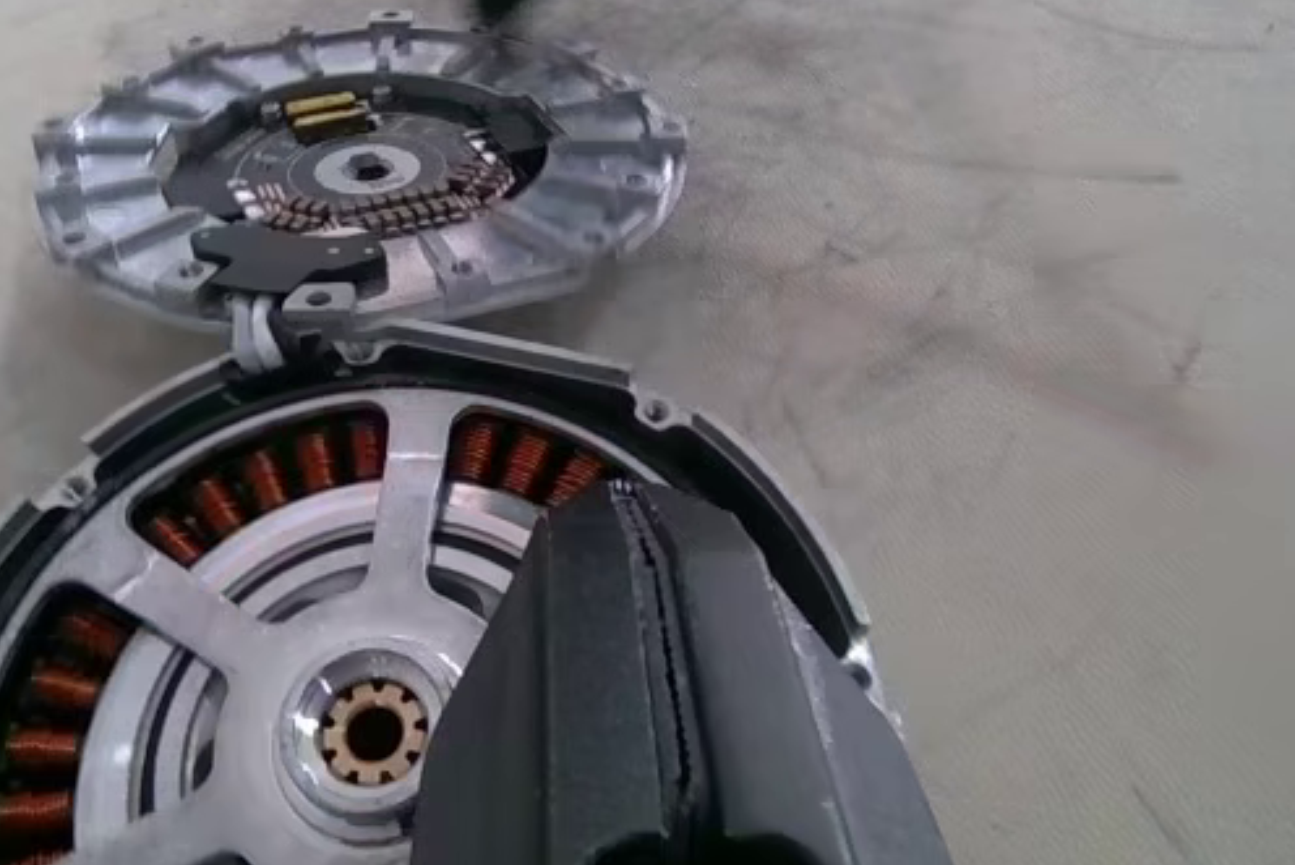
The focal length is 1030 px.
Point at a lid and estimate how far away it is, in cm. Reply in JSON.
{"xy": [437, 171], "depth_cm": 14.4}
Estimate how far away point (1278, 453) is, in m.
0.130
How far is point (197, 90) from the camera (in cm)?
15.3
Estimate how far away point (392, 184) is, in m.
0.141
